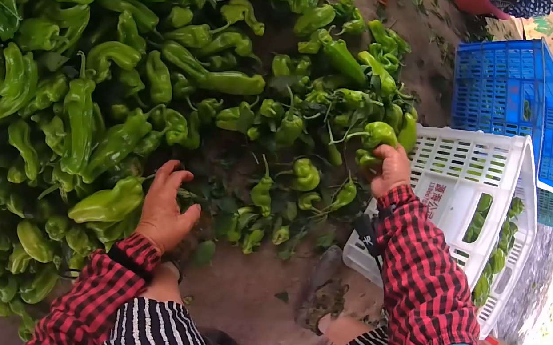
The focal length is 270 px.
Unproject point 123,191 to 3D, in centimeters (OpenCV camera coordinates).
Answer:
(-21.8, 2.5, 34.4)

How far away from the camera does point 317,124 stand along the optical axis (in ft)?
1.737

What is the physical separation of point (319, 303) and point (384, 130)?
1.338 ft

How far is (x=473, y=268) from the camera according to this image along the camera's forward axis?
0.338 metres

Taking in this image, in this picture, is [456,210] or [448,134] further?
[448,134]

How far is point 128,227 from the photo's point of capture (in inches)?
15.55

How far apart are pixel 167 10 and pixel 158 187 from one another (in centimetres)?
29.8

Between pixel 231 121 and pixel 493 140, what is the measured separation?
521 millimetres

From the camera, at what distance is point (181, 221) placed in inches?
13.29

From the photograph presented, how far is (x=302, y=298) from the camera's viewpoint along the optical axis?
0.598m

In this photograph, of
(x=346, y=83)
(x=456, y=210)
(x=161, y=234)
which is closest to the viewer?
(x=161, y=234)

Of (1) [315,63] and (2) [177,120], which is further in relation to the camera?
(1) [315,63]

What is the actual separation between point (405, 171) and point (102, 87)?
499 mm

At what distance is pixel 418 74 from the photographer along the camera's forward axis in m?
0.645

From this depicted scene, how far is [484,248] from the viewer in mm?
341

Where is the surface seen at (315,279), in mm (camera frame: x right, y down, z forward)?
(87, 239, 577)

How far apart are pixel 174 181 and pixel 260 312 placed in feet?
1.390

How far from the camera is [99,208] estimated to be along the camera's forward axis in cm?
33.4

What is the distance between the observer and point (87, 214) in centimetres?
33.8

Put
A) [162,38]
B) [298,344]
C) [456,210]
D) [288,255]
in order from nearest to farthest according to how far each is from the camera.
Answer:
1. [162,38]
2. [456,210]
3. [288,255]
4. [298,344]

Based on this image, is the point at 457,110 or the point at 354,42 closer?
the point at 354,42

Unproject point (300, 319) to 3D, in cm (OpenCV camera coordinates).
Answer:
(5.8, 35.5, 59.2)

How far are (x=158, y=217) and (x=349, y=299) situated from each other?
1.979 ft
